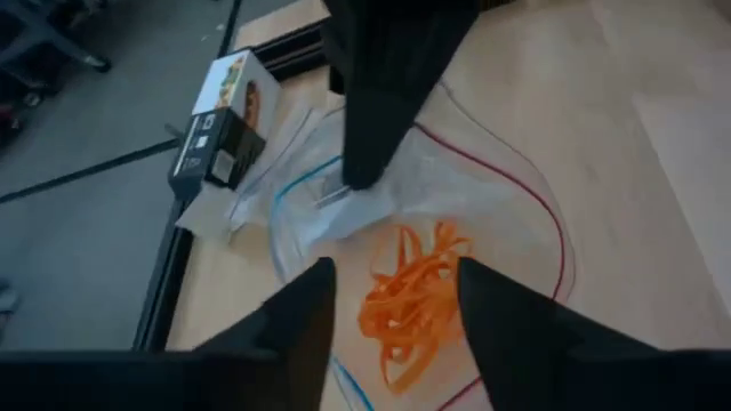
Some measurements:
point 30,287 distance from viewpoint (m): 1.850
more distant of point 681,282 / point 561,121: point 561,121
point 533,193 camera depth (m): 0.304
